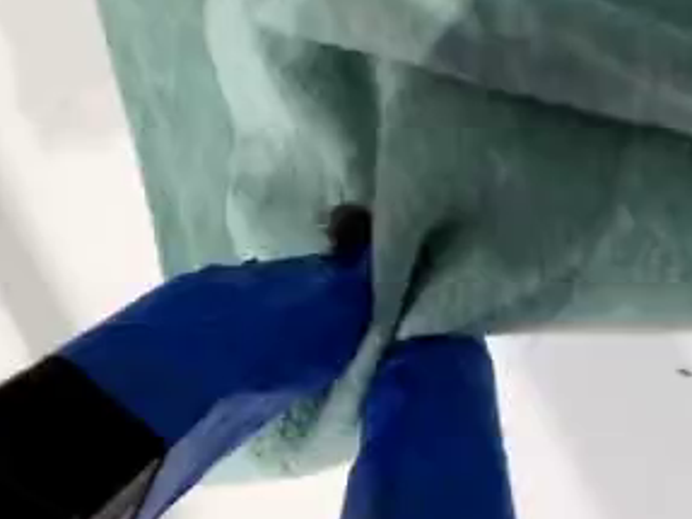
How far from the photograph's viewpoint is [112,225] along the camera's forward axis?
25.4 centimetres

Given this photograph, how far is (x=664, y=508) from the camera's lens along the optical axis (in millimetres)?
185

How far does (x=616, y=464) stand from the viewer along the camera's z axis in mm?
188

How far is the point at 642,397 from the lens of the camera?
0.179m

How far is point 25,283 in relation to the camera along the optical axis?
289 mm

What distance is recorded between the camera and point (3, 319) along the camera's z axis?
11.99 inches

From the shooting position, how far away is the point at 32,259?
28.2cm

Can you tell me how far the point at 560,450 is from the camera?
19.4cm
